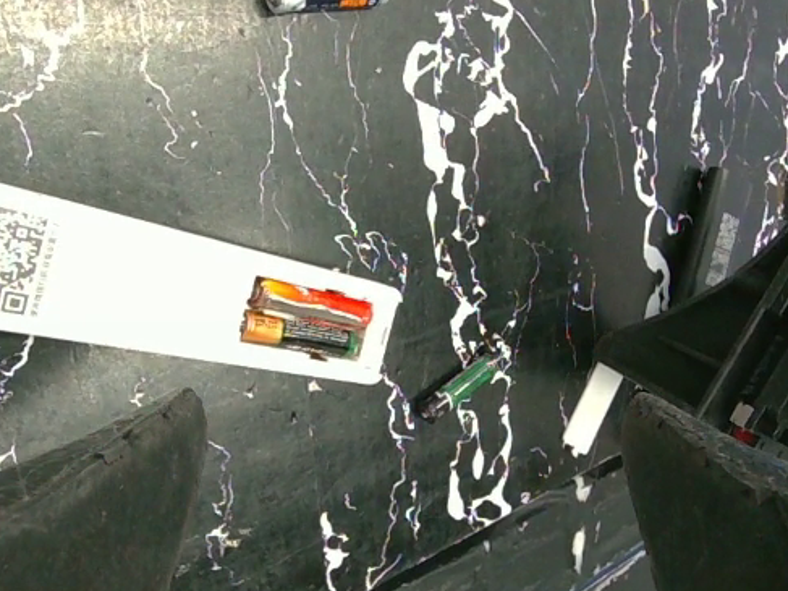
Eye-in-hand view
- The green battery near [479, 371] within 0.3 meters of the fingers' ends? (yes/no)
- yes
